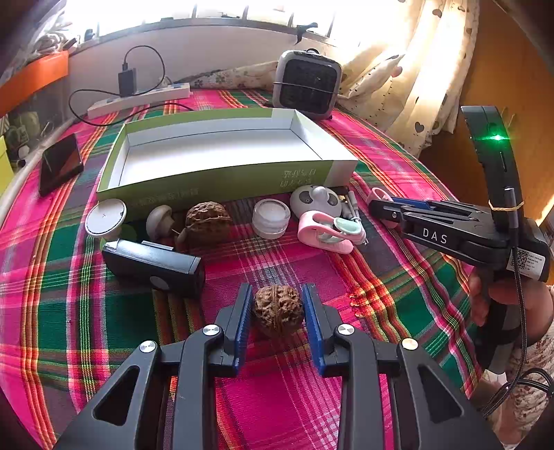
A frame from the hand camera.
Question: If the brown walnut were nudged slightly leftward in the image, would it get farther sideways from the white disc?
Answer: no

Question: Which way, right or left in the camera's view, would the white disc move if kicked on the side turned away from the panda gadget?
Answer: right

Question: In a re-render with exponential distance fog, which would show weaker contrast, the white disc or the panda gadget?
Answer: the panda gadget

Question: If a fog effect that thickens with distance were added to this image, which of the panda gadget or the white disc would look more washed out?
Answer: the panda gadget

